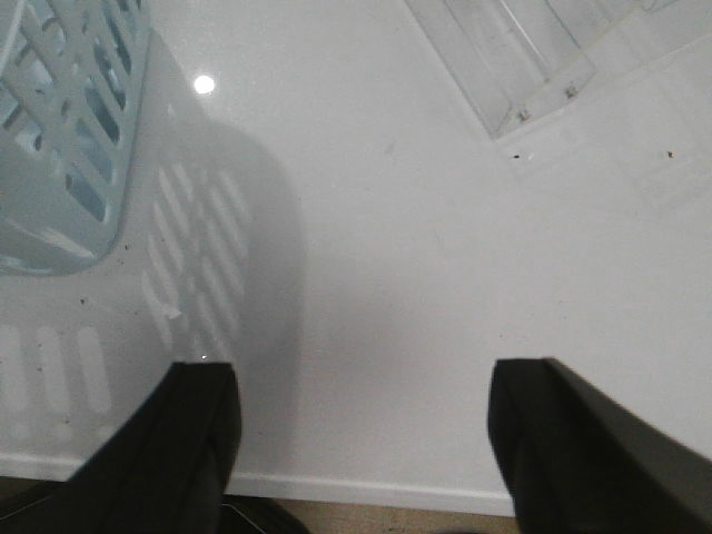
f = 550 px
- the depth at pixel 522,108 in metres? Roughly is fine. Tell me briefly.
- Estimated at 0.32 metres.
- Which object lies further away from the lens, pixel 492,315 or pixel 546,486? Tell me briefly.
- That's pixel 492,315.
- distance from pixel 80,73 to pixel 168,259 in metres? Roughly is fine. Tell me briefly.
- ~0.10 metres
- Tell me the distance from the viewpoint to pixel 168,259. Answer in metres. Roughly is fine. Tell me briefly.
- 0.29 metres or so.
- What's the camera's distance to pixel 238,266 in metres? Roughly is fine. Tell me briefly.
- 0.29 metres, roughly.
